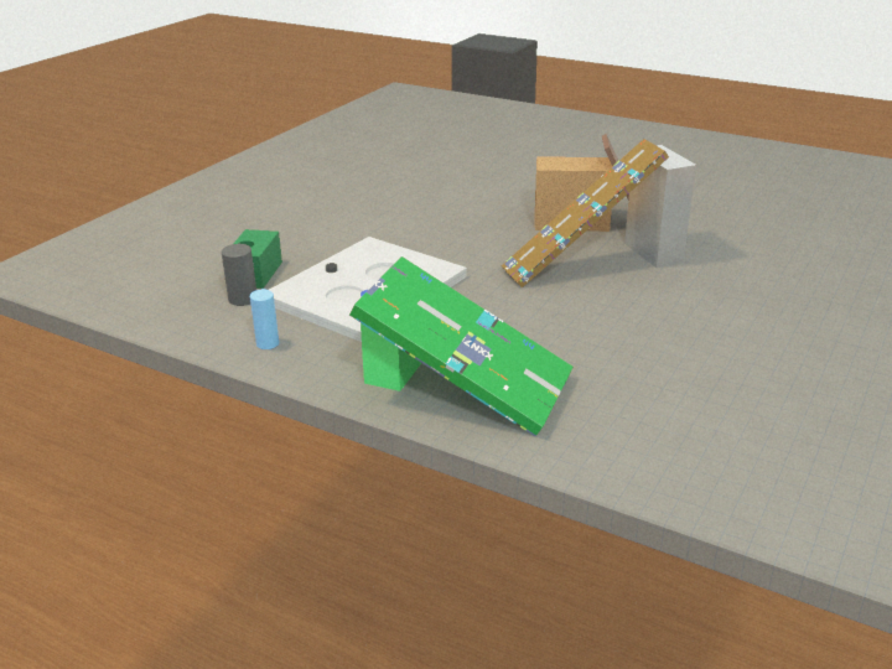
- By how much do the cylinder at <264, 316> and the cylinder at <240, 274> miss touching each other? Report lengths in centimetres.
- 8.3cm
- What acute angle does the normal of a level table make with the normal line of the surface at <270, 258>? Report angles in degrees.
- 90 deg
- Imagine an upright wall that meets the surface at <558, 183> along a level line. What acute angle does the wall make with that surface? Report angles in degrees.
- 0 deg
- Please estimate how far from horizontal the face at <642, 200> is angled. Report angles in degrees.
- 90 deg
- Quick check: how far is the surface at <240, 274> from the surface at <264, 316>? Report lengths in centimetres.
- 10.8cm
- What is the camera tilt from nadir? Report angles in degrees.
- 59 deg
